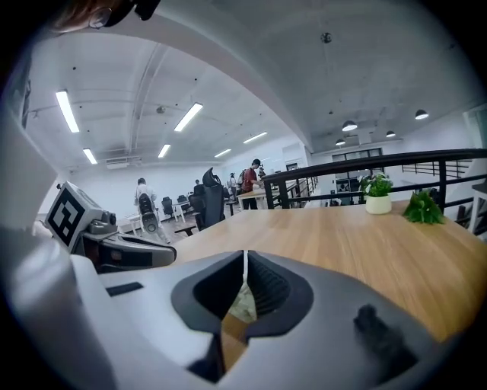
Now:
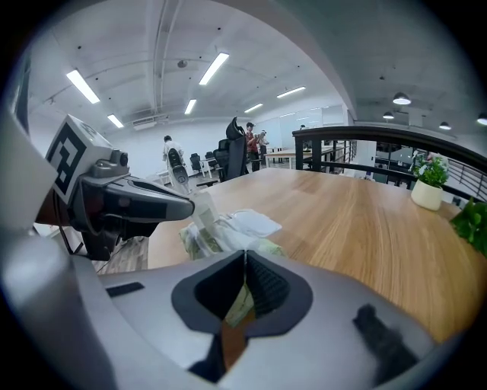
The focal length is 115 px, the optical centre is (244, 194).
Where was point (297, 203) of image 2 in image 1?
[276, 239]
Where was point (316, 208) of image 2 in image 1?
[290, 240]
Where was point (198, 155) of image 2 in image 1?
[170, 198]
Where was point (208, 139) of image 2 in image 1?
[180, 183]
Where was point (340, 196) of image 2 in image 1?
[307, 226]
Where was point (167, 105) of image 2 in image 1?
[141, 147]
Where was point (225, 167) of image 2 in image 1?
[202, 213]
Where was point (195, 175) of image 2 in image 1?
[167, 220]
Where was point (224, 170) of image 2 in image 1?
[201, 215]
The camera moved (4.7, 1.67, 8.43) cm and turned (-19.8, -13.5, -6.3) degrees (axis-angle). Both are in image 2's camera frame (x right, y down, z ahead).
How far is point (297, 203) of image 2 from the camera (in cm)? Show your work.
Same point in image 1: (276, 239)
Lens distortion: small
With the camera's turn undone = (276, 239) rotated by (19.8, 13.5, 6.3) degrees = (301, 204)
Disparity in x = 301 - 297 = 4 px, too small to triangulate
Depth by eye ≈ 32.6 cm
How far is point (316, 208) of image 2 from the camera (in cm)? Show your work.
Same point in image 1: (290, 240)
Lens distortion: too large to triangulate
Depth by eye ≈ 28.7 cm
